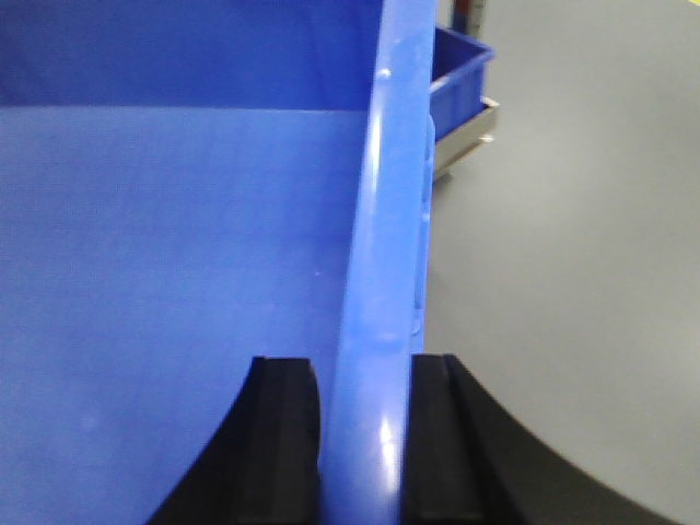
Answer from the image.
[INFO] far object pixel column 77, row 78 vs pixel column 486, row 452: pixel column 77, row 78
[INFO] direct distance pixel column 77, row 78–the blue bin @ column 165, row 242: 0.200 m
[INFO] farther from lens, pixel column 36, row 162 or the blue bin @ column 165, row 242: pixel column 36, row 162
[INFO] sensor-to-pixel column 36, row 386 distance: 0.315 m
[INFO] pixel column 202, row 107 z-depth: 0.355 m
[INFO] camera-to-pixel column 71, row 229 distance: 0.337 m
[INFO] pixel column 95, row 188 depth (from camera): 0.341 m
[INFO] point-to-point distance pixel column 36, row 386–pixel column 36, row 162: 0.152 m
